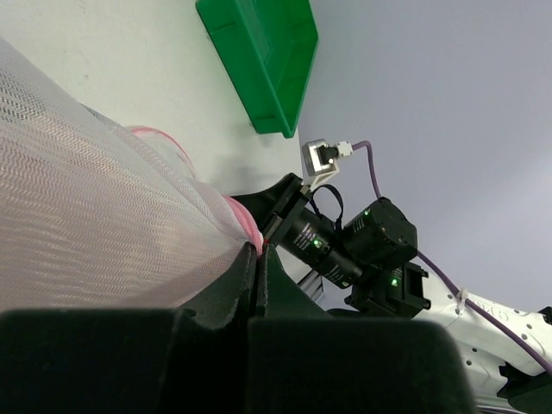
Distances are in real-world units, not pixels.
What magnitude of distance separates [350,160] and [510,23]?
395mm

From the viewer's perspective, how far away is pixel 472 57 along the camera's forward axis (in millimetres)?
672

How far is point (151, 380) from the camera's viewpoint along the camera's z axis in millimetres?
31

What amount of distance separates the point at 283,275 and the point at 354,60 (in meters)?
0.770

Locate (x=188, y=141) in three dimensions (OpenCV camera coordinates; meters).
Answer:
(-0.103, -0.081, 0.405)

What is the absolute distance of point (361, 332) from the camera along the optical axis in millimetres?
32

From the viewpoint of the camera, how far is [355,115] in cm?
77.4

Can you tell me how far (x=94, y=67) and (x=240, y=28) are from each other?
212mm

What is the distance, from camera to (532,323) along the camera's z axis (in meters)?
0.413

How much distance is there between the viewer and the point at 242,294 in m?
0.088

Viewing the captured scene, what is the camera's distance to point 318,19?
30.82 inches

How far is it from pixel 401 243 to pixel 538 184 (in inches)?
19.67

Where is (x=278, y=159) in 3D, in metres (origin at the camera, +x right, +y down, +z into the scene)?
(0.007, -0.096, 0.660)

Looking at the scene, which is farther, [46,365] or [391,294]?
[391,294]

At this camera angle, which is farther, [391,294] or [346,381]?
[391,294]

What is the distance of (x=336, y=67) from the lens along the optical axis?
2.555 ft

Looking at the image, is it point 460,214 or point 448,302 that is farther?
point 460,214

